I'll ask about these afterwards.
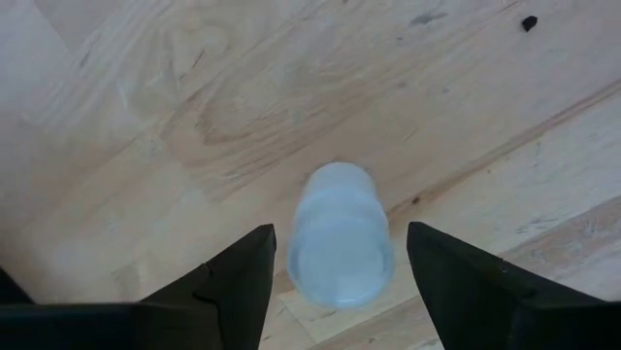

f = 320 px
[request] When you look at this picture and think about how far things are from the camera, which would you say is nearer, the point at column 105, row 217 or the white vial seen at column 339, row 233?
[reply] the white vial seen at column 339, row 233
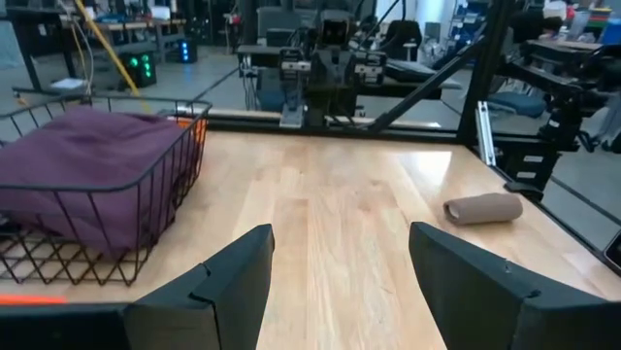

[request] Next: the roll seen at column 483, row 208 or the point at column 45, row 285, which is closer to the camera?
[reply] the point at column 45, row 285
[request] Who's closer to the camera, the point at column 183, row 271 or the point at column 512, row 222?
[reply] the point at column 183, row 271
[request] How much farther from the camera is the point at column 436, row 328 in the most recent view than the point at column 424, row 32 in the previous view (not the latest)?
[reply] 15.6 centimetres
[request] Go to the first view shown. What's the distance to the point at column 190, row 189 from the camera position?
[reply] 16.5 centimetres
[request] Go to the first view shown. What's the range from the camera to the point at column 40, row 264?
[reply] 19.2 centimetres
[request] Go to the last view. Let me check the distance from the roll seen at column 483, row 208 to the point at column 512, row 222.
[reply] 5.4 centimetres
